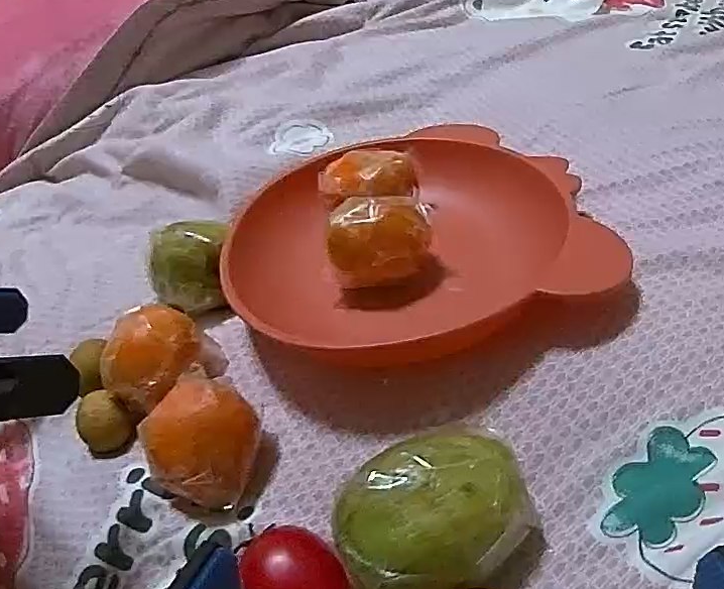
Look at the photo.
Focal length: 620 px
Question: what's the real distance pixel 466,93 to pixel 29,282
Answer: 26.4 cm.

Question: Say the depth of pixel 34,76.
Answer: 44.0 cm.

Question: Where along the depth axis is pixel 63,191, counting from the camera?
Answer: 40.8 cm.

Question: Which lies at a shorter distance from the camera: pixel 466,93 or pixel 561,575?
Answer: Pixel 561,575.

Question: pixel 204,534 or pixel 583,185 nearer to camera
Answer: Pixel 204,534.

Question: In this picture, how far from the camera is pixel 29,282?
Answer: 30.5 cm.

